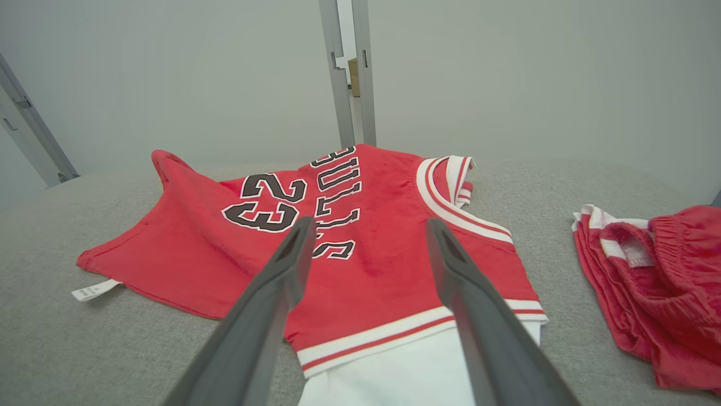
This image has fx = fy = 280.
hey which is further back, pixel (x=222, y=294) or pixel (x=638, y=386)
pixel (x=222, y=294)

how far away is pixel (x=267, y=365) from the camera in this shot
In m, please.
0.067m

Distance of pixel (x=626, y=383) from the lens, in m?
0.152m

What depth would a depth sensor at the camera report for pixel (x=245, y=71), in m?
0.680m

